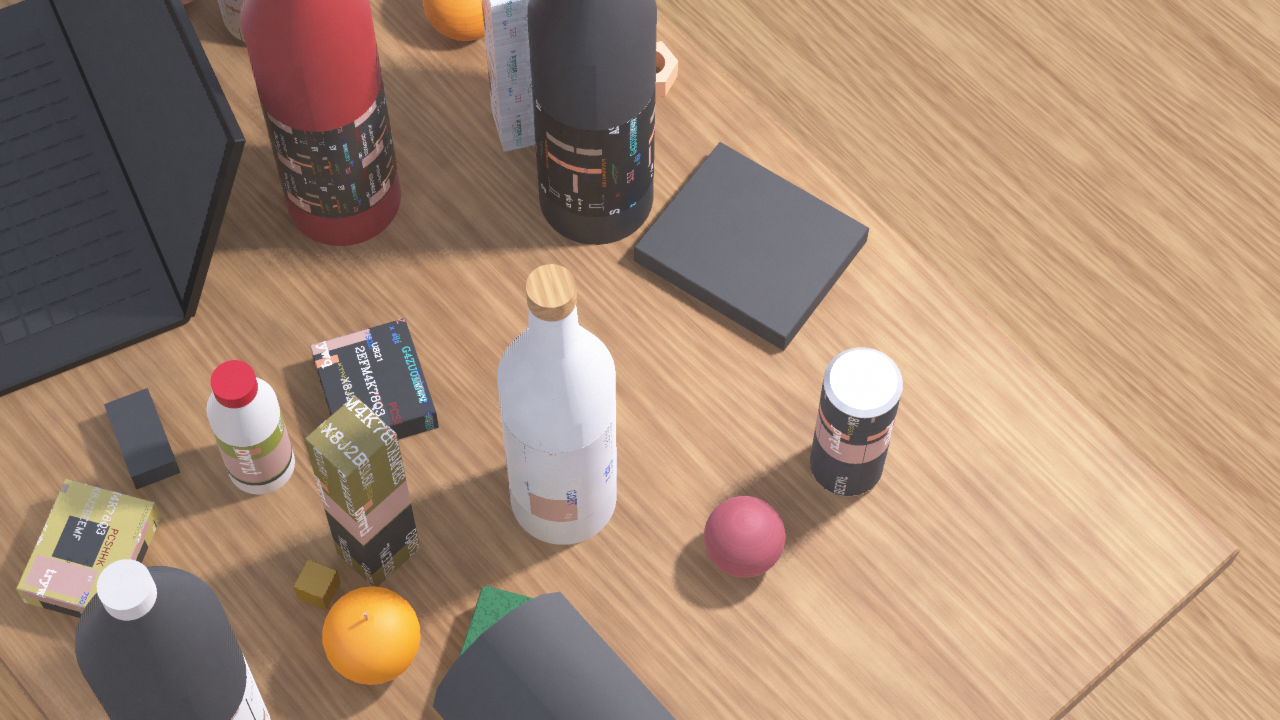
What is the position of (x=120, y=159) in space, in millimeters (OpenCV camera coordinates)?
(-397, -153, 1710)

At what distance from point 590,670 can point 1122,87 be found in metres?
1.968

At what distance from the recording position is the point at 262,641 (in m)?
1.546

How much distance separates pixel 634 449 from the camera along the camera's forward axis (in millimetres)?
1616

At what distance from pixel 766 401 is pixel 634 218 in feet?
0.574

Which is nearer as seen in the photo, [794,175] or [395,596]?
[395,596]

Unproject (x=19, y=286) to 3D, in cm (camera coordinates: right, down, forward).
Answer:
(-46.1, -5.5, 166.3)

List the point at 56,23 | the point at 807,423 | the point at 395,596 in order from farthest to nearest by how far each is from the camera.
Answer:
the point at 56,23 → the point at 807,423 → the point at 395,596

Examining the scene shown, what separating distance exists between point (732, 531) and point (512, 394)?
206 millimetres

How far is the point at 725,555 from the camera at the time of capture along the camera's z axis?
60.31 inches

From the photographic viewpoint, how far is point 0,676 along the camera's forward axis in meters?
2.395

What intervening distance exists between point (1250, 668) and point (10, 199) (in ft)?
4.635

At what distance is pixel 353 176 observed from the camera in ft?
5.308

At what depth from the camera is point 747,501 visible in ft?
5.056

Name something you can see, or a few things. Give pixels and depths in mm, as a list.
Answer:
- box (378,376): 1614 mm
- can (855,421): 1490 mm

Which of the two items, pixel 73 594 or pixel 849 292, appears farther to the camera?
pixel 849 292

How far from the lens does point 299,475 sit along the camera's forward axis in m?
1.605

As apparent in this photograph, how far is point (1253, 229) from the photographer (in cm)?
266.6
